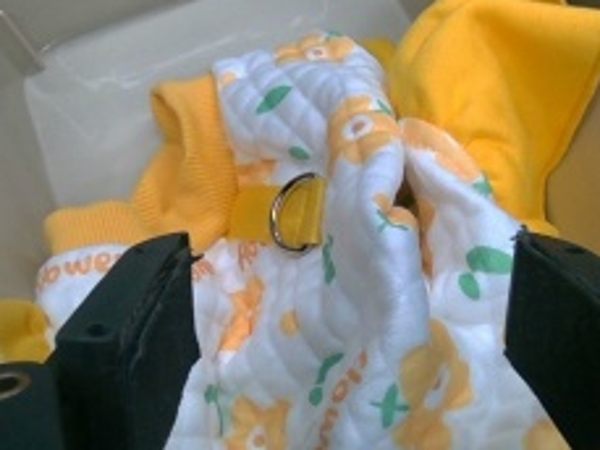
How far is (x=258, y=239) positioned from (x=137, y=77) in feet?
0.378

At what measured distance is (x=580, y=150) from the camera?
0.184 meters

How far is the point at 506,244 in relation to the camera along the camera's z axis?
0.431 ft

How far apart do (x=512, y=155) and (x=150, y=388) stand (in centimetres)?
11.3

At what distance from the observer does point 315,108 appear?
0.175 m

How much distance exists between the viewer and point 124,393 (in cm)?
6.8

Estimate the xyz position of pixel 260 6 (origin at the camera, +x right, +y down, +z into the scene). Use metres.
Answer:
(-0.018, -0.102, 0.267)

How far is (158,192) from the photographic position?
21.2 cm

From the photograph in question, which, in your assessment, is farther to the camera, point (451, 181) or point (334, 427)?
point (451, 181)

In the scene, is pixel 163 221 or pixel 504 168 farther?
pixel 163 221

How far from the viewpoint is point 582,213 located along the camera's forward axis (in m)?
0.192

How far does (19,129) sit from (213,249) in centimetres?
9.7

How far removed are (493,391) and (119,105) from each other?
0.644 ft

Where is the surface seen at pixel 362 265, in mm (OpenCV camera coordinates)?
(13, 9, 121)

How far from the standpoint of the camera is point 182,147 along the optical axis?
0.210 m

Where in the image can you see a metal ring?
[300, 210]

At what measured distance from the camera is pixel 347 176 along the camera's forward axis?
14.0 centimetres

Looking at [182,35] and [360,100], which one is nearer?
[360,100]
